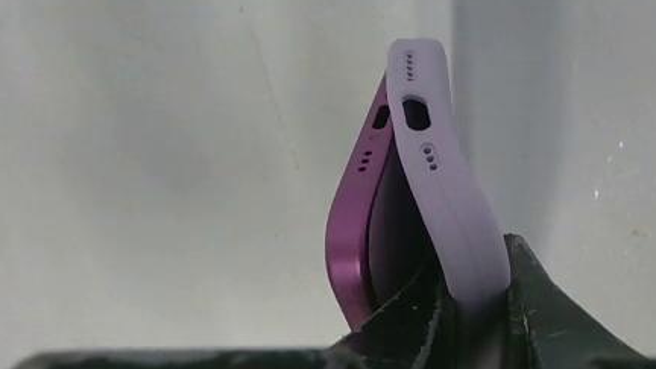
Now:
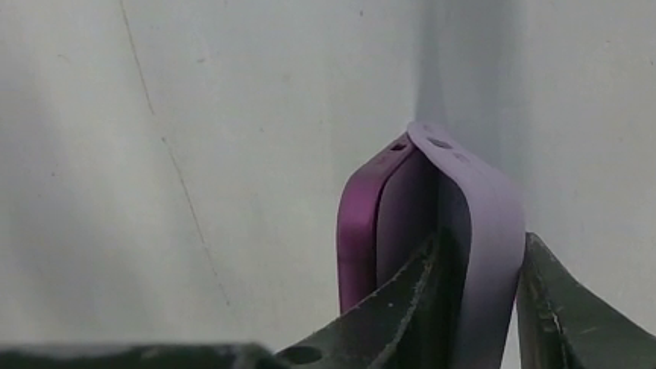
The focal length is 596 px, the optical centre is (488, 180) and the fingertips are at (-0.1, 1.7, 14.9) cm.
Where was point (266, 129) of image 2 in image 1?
[338, 8]
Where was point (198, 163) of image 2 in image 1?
[275, 37]
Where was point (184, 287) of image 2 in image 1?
[261, 153]
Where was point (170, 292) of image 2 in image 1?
[250, 157]
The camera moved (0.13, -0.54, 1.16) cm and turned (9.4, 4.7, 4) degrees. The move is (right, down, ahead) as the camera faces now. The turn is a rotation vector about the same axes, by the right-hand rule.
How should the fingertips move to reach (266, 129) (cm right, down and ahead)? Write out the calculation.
Match in image 1: (338, 8)
Lens distortion: small
Without the rotation = (338, 8) rotated by (-9.4, -4.7, -4) degrees = (282, 119)
Disparity in x = 282 - 266 = 16 px
Pixels from centre = 282 - 488 = -206 px
Depth = (focal length * move right - pixels from centre * move ahead) / disparity = (596 * 0.13 - (-206) * 1.16) / 16 = (77.48 - (-238.96)) / 16 = 316.44 / 16 = 19.8 cm
Right of the camera = (x - centre x) * depth / focal length = (266 - 488) * 19.8 / 596 = -7.4 cm
Down from the camera = (y - centre y) * depth / focal length = (129 - 180) * 19.8 / 596 = -1.7 cm
Offset = (right, down, depth) - fingertips = (-7.4, -1.7, 19.8) - (-0.1, 1.7, 14.9) = (-7.3, -3.4, 4.9) cm
Would the fingertips close on that exact spot? no
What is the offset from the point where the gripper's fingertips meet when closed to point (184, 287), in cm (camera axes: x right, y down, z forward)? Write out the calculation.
Match in image 1: (261, 153)
Lens distortion: small
Without the rotation = (261, 153) rotated by (-9.4, -4.7, -4) degrees = (203, 270)
Disparity in x = 203 - 184 = 19 px
Pixels from centre = 203 - 488 = -285 px
Depth = (focal length * move right - pixels from centre * move ahead) / disparity = (596 * 0.13 - (-285) * 1.16) / 19 = (77.48 - (-330.6)) / 19 = 408.08 / 19 = 21.5 cm
Right of the camera = (x - centre x) * depth / focal length = (184 - 488) * 21.5 / 596 = -11.0 cm
Down from the camera = (y - centre y) * depth / focal length = (287 - 180) * 21.5 / 596 = 3.9 cm
Offset = (right, down, depth) - fingertips = (-11.0, 3.9, 21.5) - (-0.1, 1.7, 14.9) = (-10.9, 2.2, 6.6) cm
Would the fingertips close on that exact spot? no
